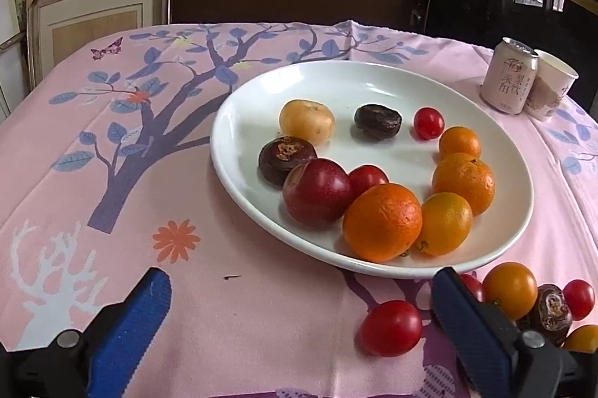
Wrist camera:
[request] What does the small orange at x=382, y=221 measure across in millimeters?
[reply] Maybe 44 millimetres.
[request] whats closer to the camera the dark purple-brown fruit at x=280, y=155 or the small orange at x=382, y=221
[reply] Pretty sure it's the small orange.
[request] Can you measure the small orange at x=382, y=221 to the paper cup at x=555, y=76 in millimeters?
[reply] Just about 357 millimetres.
